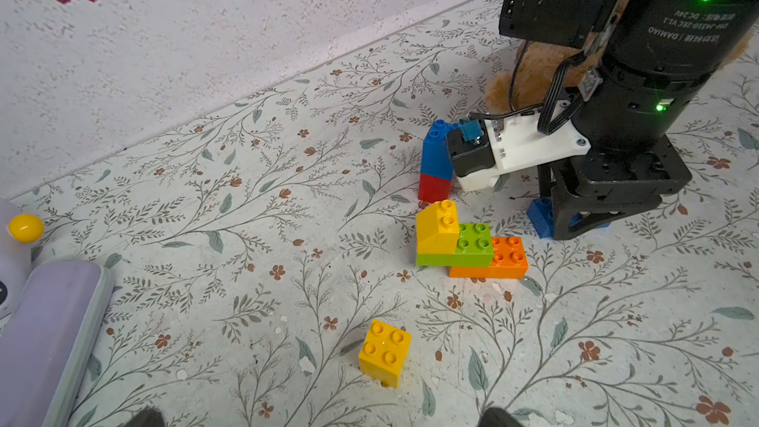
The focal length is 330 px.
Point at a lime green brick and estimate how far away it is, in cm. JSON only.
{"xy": [474, 246], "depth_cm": 28.5}
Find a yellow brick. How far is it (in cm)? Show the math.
Position in the image: (388, 341)
Endpoints: (363, 345), (404, 361)
Apparent size = sqrt((404 - 363)^2 + (361 - 345)^2) = 44 px
True size: about 3.2 cm
Depth = focal length * true size / apparent size = 330 * 3.2 / 44 = 24.0 cm
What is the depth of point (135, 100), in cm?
50.2
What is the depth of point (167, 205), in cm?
42.8
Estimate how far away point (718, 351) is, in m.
0.25
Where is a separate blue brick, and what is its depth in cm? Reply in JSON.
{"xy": [434, 165], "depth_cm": 33.0}
